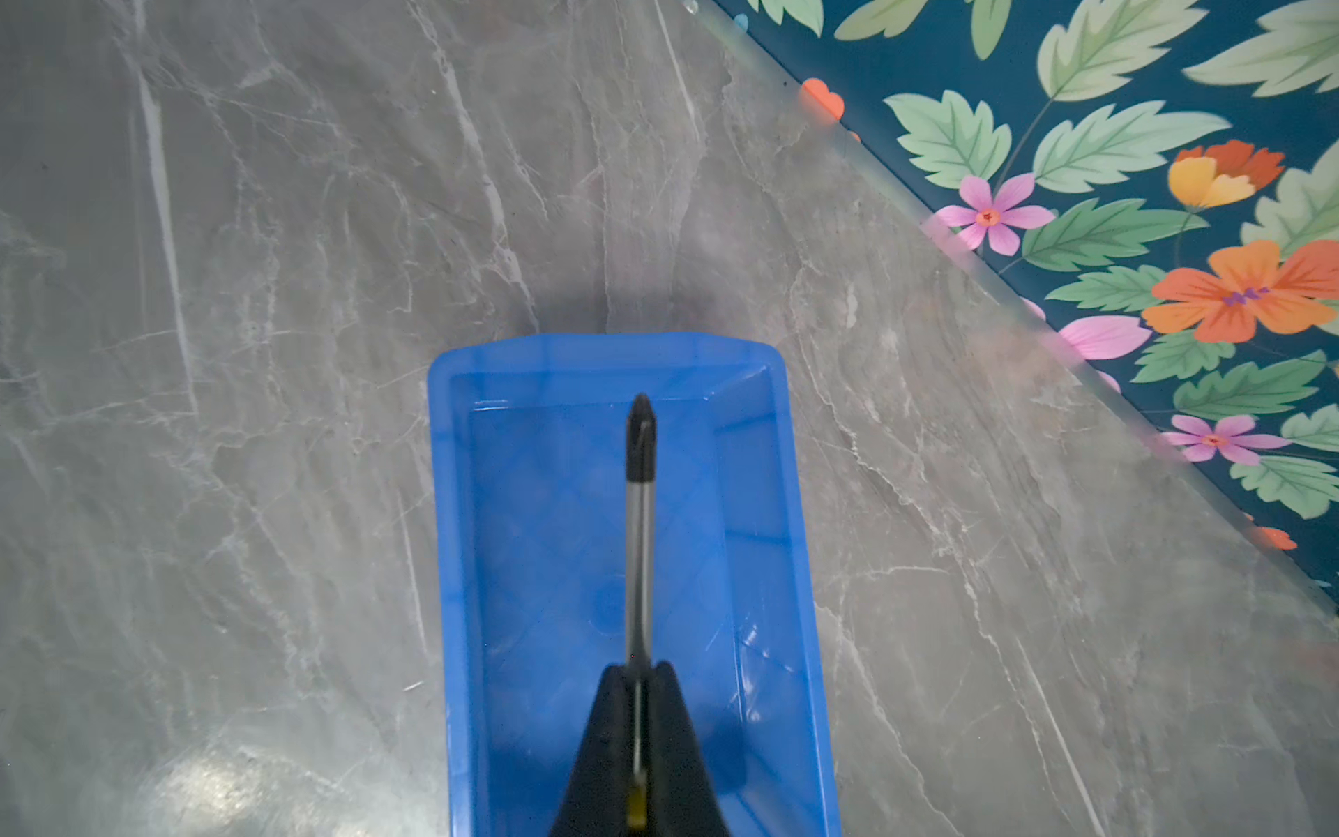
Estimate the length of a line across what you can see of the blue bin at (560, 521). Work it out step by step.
Actual span: about 13.2 cm
Edge pixels: (442, 599), (809, 580)
Span in pixels = sqrt((809 - 442)^2 + (599 - 580)^2) = 367 px
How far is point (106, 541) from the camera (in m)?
0.170
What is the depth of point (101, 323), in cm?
17.9
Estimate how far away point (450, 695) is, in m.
0.143
